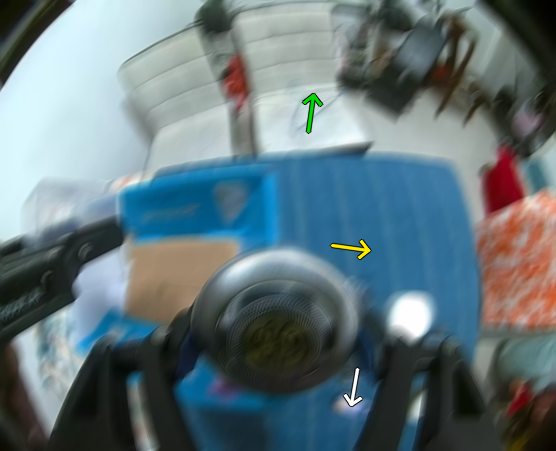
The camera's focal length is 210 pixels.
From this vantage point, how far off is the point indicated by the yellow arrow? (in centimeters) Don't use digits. Thirty-one centimetres
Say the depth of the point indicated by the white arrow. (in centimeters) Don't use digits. Twenty-four centimetres
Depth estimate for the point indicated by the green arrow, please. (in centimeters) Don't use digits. Seventy-two centimetres
